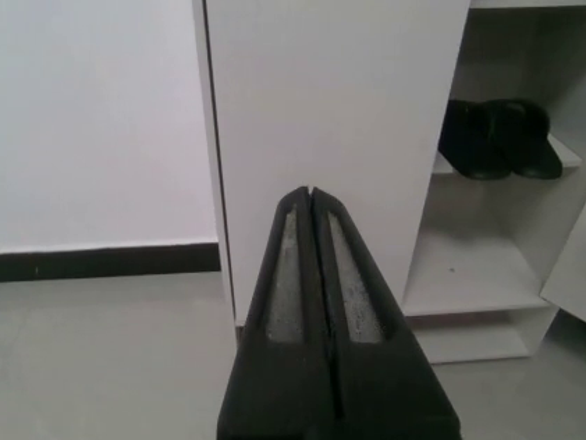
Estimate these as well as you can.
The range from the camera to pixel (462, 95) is 66.4 cm.
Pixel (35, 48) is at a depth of 55.9 cm.
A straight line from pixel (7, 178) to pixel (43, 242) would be 12.2 cm long.
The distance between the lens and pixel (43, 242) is 72.1 cm.
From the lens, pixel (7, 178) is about 65.2 cm away.
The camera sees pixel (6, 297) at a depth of 72.8 cm.
